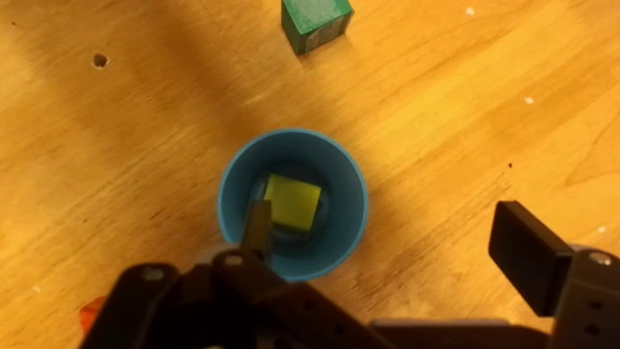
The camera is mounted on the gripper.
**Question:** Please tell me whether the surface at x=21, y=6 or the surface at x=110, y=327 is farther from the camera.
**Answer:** The surface at x=21, y=6

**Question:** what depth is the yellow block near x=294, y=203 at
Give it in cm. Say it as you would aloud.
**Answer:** Twenty-eight centimetres

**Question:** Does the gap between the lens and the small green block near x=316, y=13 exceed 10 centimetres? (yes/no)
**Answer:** Yes

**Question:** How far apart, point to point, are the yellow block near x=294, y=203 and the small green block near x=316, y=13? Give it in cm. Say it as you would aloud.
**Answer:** Twelve centimetres

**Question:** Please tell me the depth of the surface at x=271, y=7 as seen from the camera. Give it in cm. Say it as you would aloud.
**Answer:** Thirty-three centimetres

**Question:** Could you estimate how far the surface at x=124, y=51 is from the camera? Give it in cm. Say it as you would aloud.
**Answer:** Thirty-two centimetres

